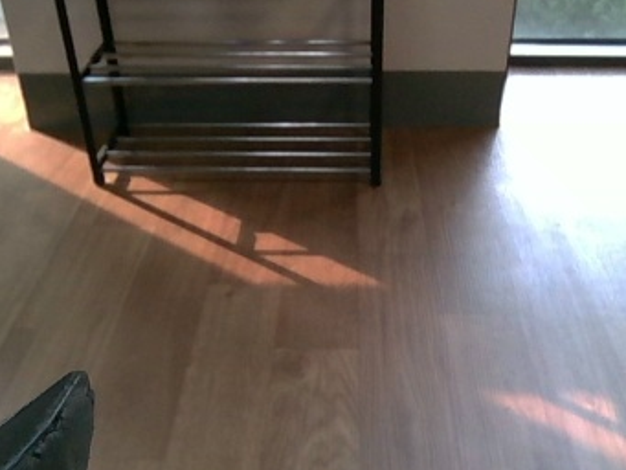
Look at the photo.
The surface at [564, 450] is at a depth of 75.5 centimeters.
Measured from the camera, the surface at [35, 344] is 92.1 centimeters away.
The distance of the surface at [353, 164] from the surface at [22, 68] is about 67.6 centimeters.
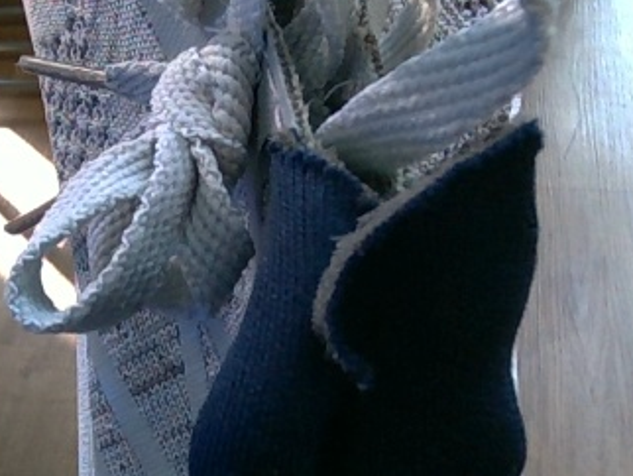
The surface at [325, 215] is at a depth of 6.4 centimeters.
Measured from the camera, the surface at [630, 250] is 68.0 centimeters away.
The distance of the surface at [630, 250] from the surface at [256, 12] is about 65.9 centimeters.
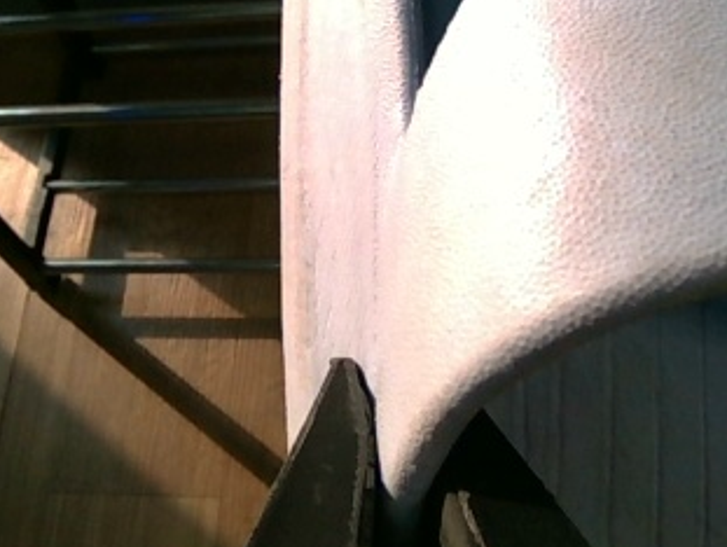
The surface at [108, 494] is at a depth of 61.1 centimeters.
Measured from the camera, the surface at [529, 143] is 6.9 centimeters away.
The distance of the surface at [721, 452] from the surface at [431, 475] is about 8.9 centimeters.
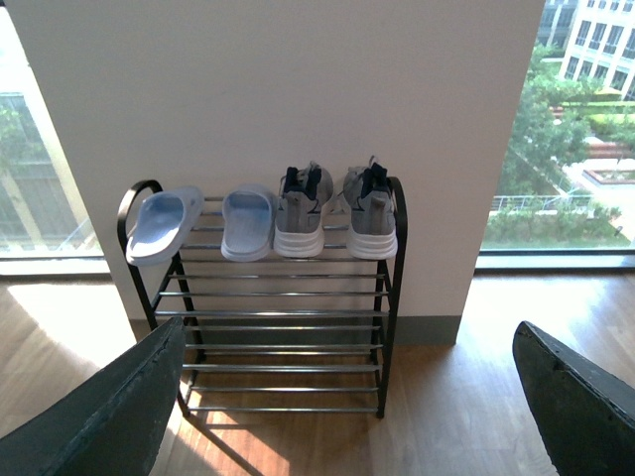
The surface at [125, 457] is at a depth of 7.4 centimeters.
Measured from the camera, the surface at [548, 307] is 123.7 centimeters away.
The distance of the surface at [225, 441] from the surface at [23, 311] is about 85.0 centimeters.
